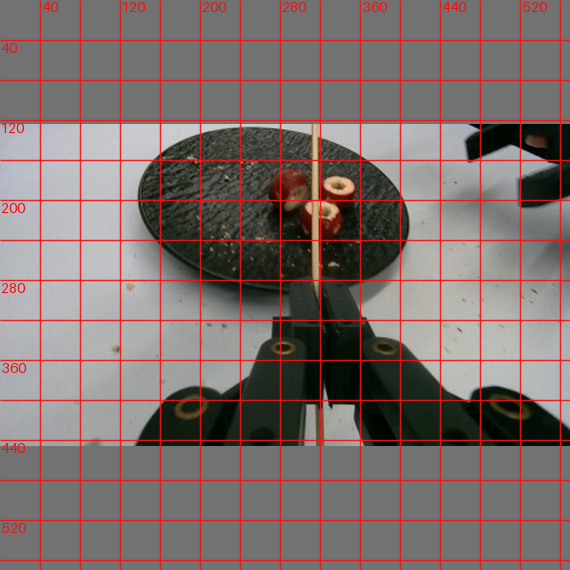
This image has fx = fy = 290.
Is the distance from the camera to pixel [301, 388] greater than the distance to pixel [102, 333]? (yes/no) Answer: no
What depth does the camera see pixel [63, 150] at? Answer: around 26.1 centimetres
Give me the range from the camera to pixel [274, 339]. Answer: around 7.6 centimetres
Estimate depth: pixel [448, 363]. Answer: around 17.9 centimetres
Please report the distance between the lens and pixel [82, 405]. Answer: around 13.7 centimetres
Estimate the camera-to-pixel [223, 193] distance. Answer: around 23.8 centimetres
